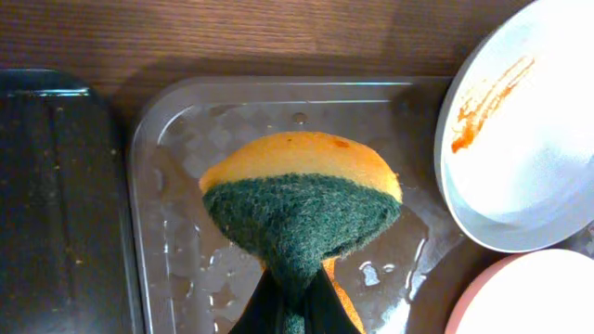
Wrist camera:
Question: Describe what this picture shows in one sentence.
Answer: A dark gripper holds a green and orange sponge over a wet, clear tray on a dark wooden surface, with a stained white dish, part of a pink item and a black tray around it.

Question: Taking 8.6 centimetres as the threshold, is the spot at [119, 202] beyond it from the camera?
Answer: Yes

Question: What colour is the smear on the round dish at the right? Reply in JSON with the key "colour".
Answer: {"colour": "orange"}

Question: I want the one farther from the camera, the spot at [96, 239] or the sponge seen at [302, 199].
Answer: As for the spot at [96, 239] and the sponge seen at [302, 199], the farther away is the spot at [96, 239].

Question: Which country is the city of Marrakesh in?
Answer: Morocco

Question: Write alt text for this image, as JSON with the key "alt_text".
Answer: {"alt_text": "Gripper holding a green and orange sponge above a wet clear tray, beside a white dish with an orange smear"}

